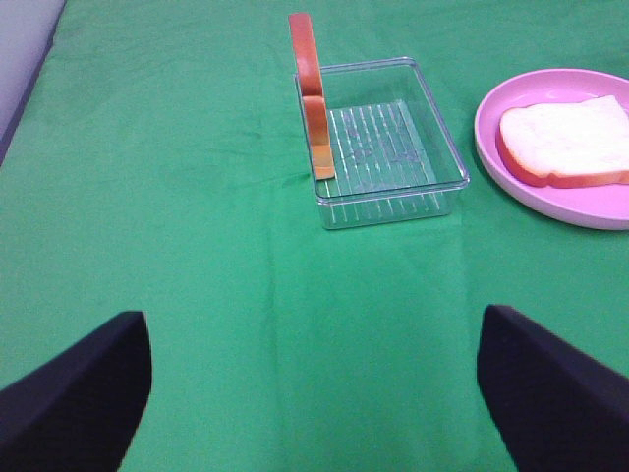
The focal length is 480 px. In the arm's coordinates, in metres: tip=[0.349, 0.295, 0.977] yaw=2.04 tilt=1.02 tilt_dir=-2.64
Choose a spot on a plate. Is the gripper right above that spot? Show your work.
Plate: at (591, 206)
Spot straight below the gripper: below the picture
Offset right in the picture ≈ 0.245 m
Offset up in the picture ≈ 0.224 m
Picture right, in the arm's axes = (cos(yaw), sin(yaw)) = (cos(2.04), sin(2.04)) = (-0.452, 0.892)
Picture up, in the arm's axes = (-sin(yaw), cos(yaw)) = (-0.892, -0.452)
Move = offset right · picture right + offset up · picture up = 0.245 · (-0.452, 0.892) + 0.224 · (-0.892, -0.452) = (-0.311, 0.117) m
Goal = tip + move = (0.349, 0.295) + (-0.311, 0.117) = (0.038, 0.412) m
Length of the move = √((-0.311)² + 0.117²) = 0.332 m
Lined up (within 0.02 m)? 0.332 ≥ 0.02, so no
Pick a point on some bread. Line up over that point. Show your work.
Bread: at (555, 145)
Spot straight below the gripper: below the picture
Offset right in the picture ≈ 0.226 m
Offset up in the picture ≈ 0.286 m
Picture right, in the arm's axes = (cos(yaw), sin(yaw)) = (cos(2.04), sin(2.04)) = (-0.452, 0.892)
Picture up, in the arm's axes = (-sin(yaw), cos(yaw)) = (-0.892, -0.452)
Move = offset right · picture right + offset up · picture up = 0.226 · (-0.452, 0.892) + 0.286 · (-0.892, -0.452) = (-0.357, 0.072) m
Goal = tip + move = (0.349, 0.295) + (-0.357, 0.072) = (-0.008, 0.367) m
Length of the move = √((-0.357)² + 0.072²) = 0.364 m
Lined up before moving (within 0.02 m)? 0.364 ≥ 0.02, so no
